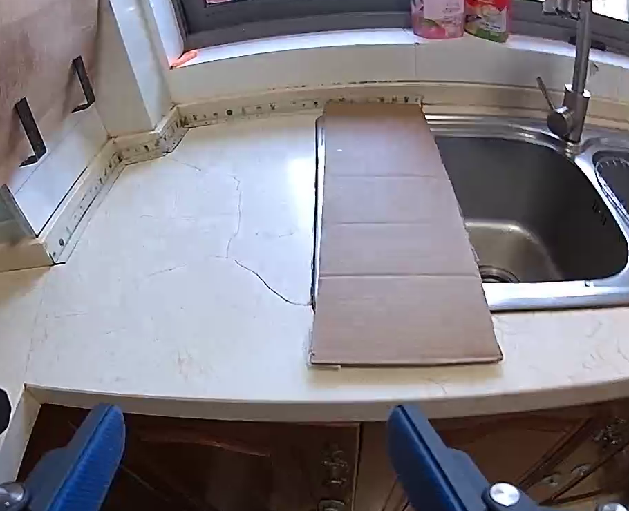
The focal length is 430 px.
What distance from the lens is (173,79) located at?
27.33 inches

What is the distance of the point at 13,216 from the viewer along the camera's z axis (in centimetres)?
44.3

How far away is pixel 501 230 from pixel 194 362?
0.61m

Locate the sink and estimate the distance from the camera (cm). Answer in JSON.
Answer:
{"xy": [538, 205], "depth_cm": 68.4}

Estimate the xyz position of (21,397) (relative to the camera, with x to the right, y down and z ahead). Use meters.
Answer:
(-0.300, 0.144, 0.344)

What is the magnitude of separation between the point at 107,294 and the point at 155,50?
46.2 cm

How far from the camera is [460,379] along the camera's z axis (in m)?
0.33

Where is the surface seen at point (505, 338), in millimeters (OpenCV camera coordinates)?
(176, 70, 354)

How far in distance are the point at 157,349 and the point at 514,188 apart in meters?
0.64

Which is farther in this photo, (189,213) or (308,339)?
(189,213)

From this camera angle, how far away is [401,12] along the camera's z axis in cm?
71.3

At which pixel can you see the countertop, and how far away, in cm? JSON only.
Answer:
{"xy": [171, 268], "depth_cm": 45.6}

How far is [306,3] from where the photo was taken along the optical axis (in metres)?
0.73

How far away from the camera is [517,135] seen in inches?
25.58

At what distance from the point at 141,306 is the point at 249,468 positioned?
0.814 ft

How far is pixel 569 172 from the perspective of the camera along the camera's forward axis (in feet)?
1.99

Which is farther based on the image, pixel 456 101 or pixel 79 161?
pixel 456 101

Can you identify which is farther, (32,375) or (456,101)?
(456,101)

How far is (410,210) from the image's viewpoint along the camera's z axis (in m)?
0.48
